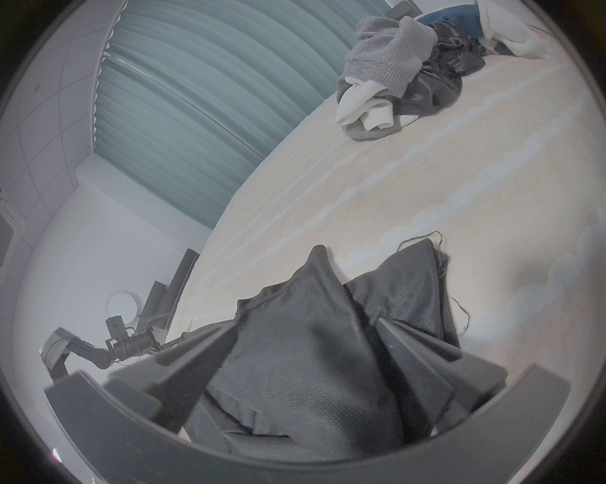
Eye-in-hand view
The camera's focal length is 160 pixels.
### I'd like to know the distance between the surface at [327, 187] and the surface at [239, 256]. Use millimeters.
About 251 millimeters

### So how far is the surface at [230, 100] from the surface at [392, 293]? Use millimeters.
About 1790 millimeters

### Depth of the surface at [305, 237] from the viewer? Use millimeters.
About 197 millimeters

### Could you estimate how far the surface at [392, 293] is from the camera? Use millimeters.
About 86 millimeters

